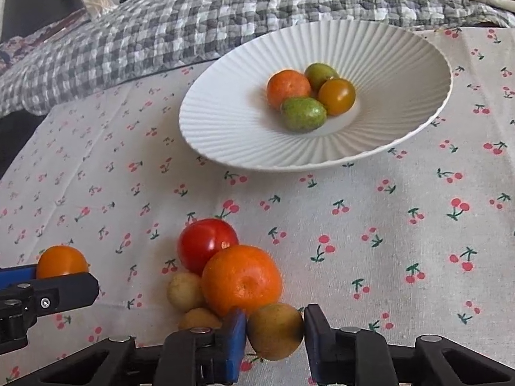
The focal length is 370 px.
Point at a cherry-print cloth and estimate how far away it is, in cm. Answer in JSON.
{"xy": [514, 232], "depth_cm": 18.8}
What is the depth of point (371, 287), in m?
0.195
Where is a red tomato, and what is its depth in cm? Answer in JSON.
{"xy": [202, 238], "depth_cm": 21.2}
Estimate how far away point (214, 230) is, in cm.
21.4
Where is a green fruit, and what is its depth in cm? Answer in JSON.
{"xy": [302, 113], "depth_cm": 26.7}
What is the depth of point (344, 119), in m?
0.281
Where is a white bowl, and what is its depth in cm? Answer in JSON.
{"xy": [401, 80], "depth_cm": 26.7}
